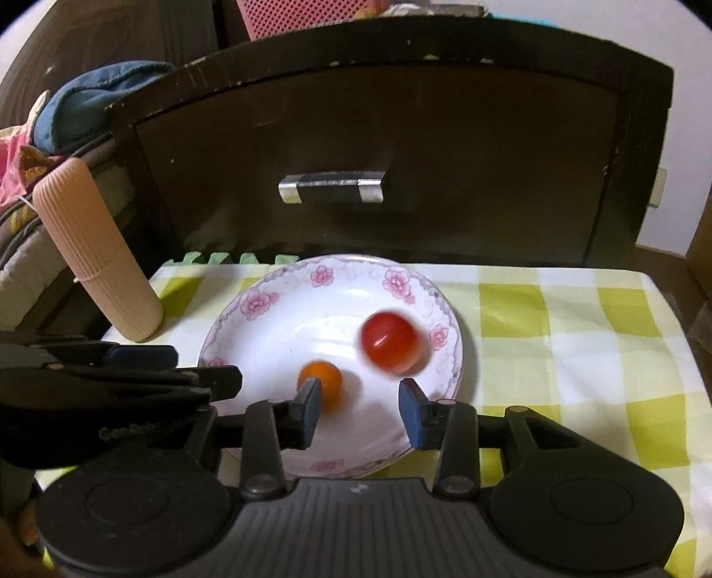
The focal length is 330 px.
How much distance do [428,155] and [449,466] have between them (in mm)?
229

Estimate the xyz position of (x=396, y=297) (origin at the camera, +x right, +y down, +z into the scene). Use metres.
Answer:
(0.030, -0.009, 0.259)

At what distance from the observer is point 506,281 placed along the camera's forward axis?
0.266 metres

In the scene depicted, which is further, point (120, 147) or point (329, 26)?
point (120, 147)

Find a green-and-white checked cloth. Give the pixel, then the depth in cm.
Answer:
(570, 338), 21.7 cm

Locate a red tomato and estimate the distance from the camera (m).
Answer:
(390, 341), 0.210 m

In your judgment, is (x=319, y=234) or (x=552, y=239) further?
(x=319, y=234)

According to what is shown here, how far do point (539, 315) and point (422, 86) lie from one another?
0.196 m

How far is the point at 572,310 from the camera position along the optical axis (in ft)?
0.759

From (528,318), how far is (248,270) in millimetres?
272

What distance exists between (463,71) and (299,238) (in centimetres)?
22.0

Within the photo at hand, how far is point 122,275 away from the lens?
24.1 cm

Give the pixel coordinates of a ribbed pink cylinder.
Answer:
(96,254)

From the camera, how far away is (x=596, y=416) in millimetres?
174

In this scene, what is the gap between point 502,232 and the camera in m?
0.260

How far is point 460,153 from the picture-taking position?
0.732 feet

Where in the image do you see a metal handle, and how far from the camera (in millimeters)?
[332, 187], 255 millimeters

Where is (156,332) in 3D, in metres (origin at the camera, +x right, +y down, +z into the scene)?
(-0.207, 0.024, 0.295)

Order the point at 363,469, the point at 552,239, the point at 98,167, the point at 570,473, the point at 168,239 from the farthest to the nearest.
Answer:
the point at 168,239 > the point at 98,167 > the point at 552,239 > the point at 363,469 > the point at 570,473

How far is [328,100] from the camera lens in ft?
0.714

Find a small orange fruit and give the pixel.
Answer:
[324, 381]

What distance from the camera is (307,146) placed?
0.251 metres
